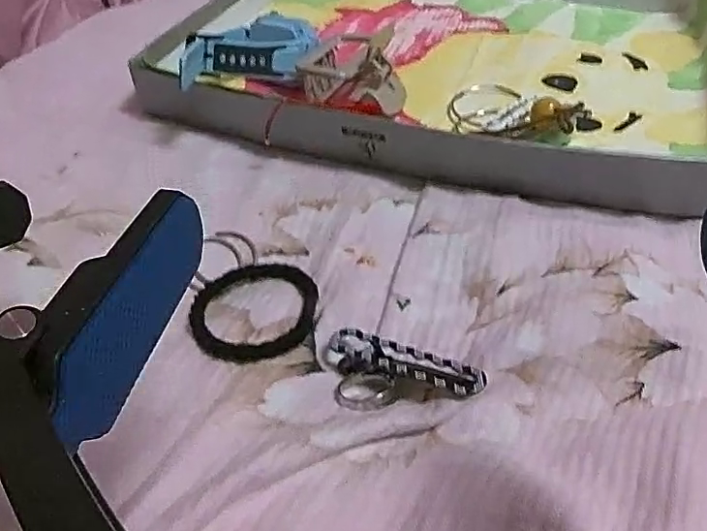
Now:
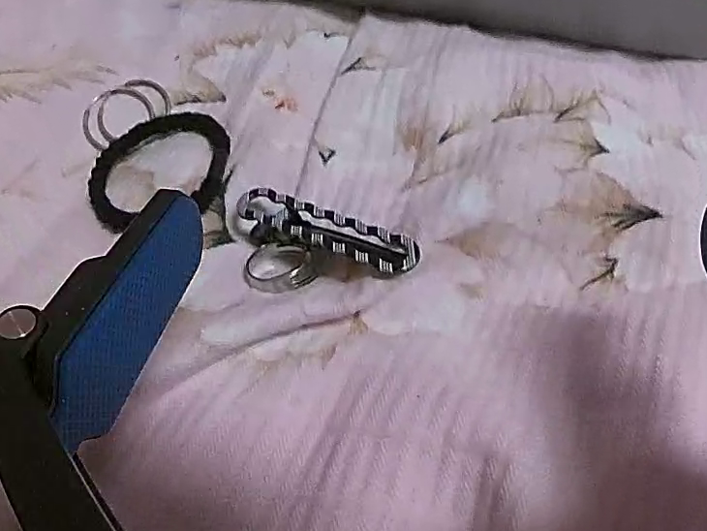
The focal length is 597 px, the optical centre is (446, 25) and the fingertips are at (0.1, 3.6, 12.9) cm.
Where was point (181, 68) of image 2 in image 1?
[266, 223]
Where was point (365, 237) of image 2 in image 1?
[441, 368]
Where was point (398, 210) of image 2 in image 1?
[466, 347]
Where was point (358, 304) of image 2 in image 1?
[436, 419]
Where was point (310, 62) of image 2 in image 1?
[383, 225]
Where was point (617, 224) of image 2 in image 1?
[644, 355]
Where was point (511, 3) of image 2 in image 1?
[555, 178]
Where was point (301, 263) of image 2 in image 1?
[385, 389]
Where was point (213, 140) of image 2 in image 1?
[301, 287]
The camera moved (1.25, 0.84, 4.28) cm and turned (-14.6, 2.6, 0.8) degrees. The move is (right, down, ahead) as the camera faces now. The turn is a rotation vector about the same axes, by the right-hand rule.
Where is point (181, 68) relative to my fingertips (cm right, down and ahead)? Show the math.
Same point in image 1: (266, 223)
Lens distortion: too large to triangulate
Depth ≈ 21.8 cm
Right of the camera ≈ -10.4 cm
Down from the camera ≈ 1.7 cm
From the fingertips = (right, down, depth) − fingertips = (-10.4, 1.7, 21.8) − (0.1, 3.6, 12.9) = (-10.5, -1.9, 8.9) cm
If I closed now, would that point be between the fingertips? no
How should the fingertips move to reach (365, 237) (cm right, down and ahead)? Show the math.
Same point in image 1: (441, 368)
Lens distortion: too large to triangulate
Depth ≈ 14.7 cm
Right of the camera ≈ -2.1 cm
Down from the camera ≈ 5.5 cm
From the fingertips = (right, down, depth) − fingertips = (-2.1, 5.5, 14.7) − (0.1, 3.6, 12.9) = (-2.2, 1.9, 1.8) cm
If I closed now, would that point be between the fingertips? no
